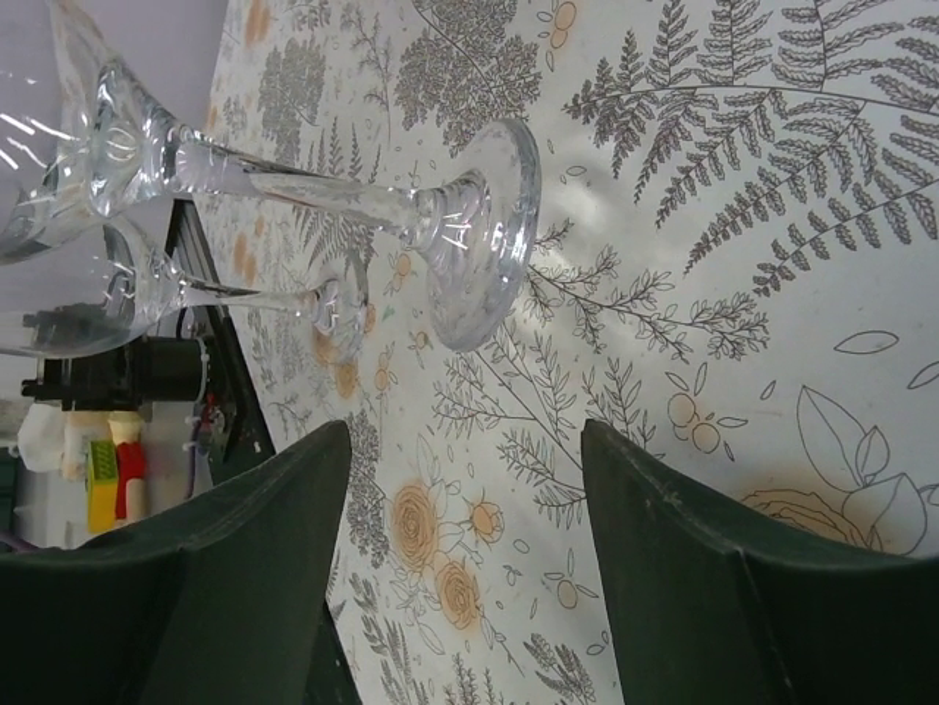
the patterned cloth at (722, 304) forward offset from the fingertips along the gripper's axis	3 cm
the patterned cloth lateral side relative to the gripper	right
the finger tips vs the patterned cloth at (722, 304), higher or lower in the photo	lower
